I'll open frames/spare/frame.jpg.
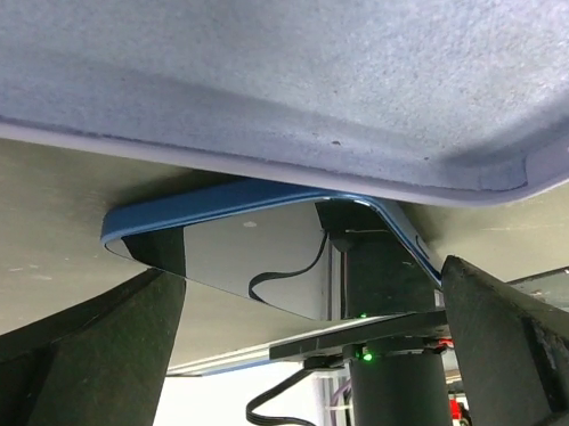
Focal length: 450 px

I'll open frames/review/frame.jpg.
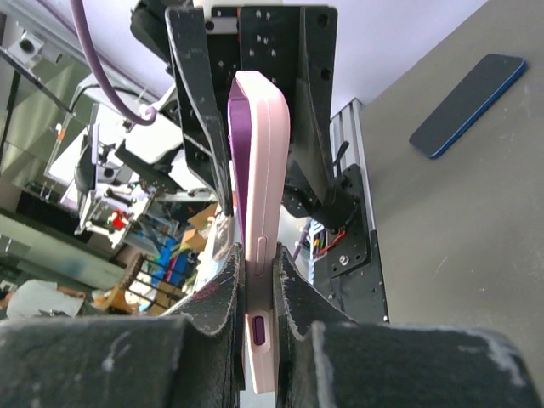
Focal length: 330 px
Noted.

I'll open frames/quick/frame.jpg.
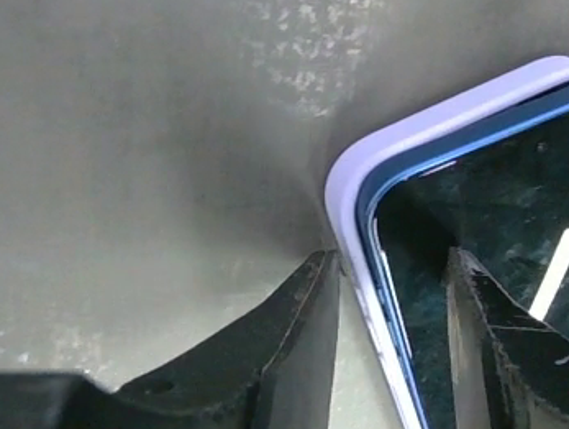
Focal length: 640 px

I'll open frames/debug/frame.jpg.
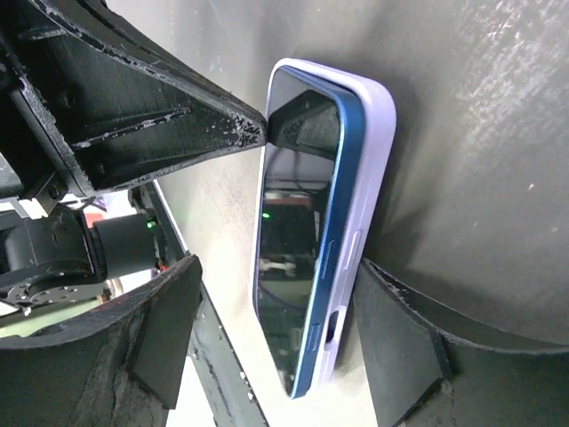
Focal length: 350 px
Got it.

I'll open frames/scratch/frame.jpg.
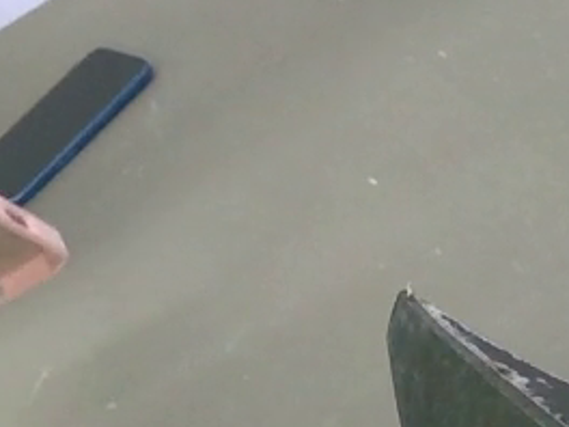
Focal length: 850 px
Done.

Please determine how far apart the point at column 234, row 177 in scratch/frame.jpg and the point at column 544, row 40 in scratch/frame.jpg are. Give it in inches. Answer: 7.7
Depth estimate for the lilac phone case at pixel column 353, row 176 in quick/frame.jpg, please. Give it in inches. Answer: 5.3
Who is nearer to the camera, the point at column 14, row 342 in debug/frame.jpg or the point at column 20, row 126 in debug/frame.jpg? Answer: point at column 14, row 342 in debug/frame.jpg
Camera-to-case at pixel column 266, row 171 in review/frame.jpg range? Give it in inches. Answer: 4.0
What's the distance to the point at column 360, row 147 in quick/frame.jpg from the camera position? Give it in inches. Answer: 5.5
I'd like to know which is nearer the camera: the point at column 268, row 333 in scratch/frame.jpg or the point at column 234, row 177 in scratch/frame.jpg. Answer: point at column 268, row 333 in scratch/frame.jpg
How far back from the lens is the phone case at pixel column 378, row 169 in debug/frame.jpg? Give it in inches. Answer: 4.3
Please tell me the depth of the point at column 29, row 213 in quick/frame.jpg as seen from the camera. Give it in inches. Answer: 5.0
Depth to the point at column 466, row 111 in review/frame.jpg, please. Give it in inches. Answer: 16.2
